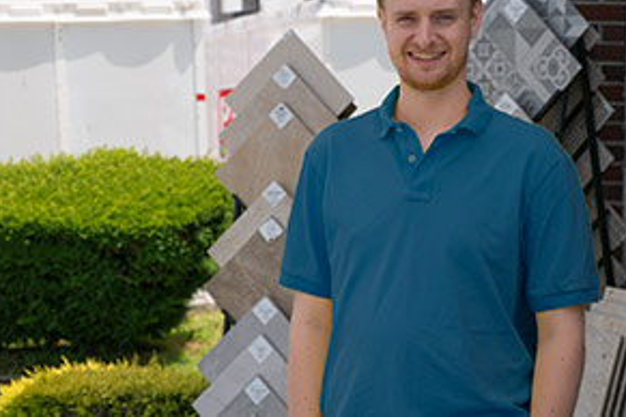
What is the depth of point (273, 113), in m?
3.54
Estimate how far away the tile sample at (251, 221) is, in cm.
349.2
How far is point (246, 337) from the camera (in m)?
3.48
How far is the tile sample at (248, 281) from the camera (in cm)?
350.8
